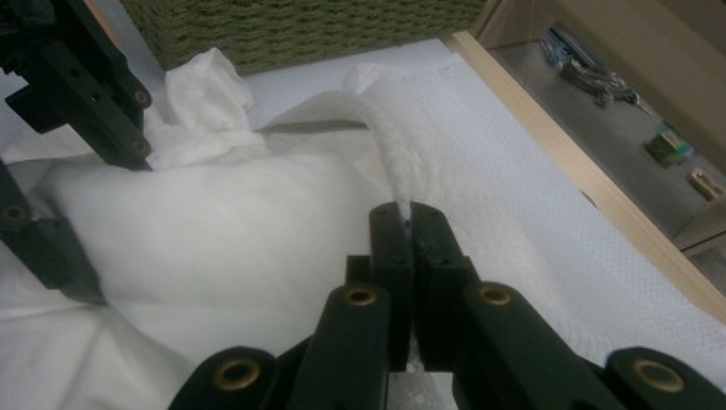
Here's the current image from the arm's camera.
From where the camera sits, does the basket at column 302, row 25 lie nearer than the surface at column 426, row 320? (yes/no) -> no
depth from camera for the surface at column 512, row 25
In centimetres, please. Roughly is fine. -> 179 cm
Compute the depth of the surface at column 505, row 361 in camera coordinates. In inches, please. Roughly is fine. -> 2 in
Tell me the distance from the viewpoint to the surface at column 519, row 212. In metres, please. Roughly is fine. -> 0.35 m
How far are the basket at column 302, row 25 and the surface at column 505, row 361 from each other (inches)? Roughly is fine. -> 13 in
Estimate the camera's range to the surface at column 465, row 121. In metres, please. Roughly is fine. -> 0.39 m
